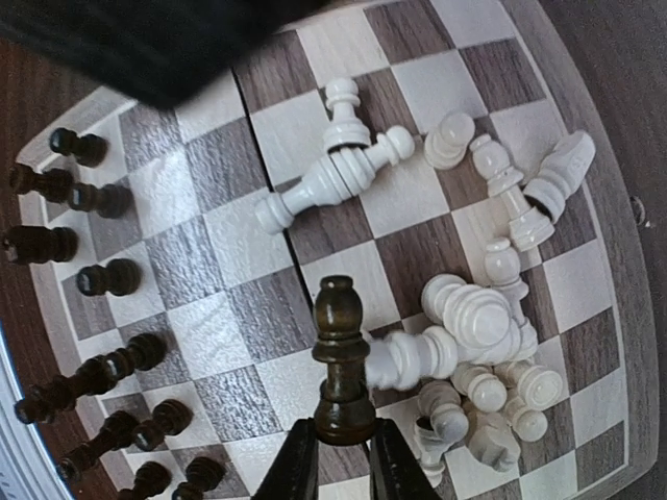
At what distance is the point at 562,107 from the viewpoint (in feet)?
0.39

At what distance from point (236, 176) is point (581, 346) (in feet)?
0.51

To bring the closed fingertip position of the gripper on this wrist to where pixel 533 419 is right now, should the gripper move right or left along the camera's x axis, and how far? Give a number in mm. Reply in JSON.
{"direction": "right", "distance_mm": 63}

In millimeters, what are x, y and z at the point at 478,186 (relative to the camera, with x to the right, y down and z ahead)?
(52, -22, 123)

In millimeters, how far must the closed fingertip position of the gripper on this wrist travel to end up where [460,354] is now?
41

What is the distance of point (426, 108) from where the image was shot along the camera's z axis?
0.406ft

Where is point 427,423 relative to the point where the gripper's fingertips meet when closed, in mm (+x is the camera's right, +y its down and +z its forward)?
(30, 9, 22)

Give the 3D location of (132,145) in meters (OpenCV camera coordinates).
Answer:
(-0.090, -0.044, 0.132)

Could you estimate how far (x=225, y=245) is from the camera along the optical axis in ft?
0.42

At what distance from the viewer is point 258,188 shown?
12.7 centimetres

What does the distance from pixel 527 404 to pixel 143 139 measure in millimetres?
176

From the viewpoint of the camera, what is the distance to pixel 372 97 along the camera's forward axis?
0.12 m

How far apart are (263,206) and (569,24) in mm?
192

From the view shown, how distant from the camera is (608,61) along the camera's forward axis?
0.459 feet

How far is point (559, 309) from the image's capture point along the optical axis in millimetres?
120

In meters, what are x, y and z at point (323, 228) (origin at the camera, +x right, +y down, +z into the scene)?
(-0.005, -0.007, 0.126)

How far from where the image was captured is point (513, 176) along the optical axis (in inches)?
4.24

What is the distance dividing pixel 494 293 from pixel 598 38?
0.18 metres

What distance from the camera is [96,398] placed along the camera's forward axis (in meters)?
0.14

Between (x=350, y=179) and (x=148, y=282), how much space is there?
0.09 metres

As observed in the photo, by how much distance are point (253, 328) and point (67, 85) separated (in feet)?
0.65

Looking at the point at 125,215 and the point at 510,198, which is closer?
the point at 510,198

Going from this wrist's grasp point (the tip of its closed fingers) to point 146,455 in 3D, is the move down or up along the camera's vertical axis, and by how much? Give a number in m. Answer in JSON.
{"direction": "down", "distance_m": 0.047}
